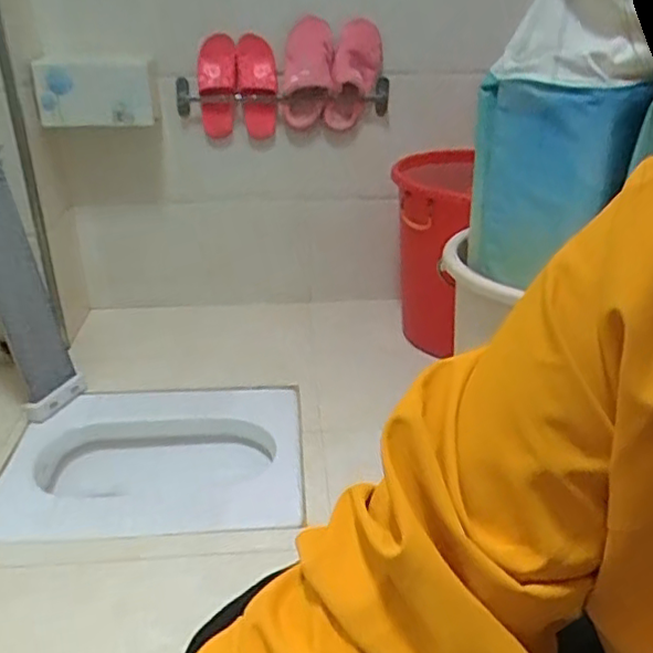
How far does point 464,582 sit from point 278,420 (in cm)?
108.1

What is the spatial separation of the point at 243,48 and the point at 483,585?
4.349ft

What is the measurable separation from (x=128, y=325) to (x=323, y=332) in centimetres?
45.3

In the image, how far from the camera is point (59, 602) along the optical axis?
90.3 centimetres

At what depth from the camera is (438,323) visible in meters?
1.427

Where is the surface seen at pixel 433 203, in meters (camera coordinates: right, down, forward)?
(0.199, -0.228, 1.213)

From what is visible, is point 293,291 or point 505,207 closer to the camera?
point 505,207

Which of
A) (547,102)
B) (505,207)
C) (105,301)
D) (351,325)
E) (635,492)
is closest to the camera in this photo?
(635,492)

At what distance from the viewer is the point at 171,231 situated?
1381 mm

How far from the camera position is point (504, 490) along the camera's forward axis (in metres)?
0.231

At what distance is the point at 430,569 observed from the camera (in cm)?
22.7

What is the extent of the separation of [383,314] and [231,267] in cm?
37.2

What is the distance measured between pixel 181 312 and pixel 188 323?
0.106 feet

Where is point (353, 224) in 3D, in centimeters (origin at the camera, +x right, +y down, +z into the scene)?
(6.4, -24.5, 157.0)

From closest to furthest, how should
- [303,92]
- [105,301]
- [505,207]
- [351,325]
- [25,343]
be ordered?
[505,207] < [25,343] < [303,92] < [351,325] < [105,301]

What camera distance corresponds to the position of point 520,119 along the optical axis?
2.966ft

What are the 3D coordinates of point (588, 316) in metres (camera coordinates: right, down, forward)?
(0.086, -0.003, 0.214)

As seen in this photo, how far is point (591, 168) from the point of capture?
857 millimetres

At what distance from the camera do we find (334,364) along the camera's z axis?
1.476 metres

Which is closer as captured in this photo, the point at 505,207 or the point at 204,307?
the point at 505,207

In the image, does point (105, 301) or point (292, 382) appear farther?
point (105, 301)

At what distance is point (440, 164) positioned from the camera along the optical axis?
1.332m

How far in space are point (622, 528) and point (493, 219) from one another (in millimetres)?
832
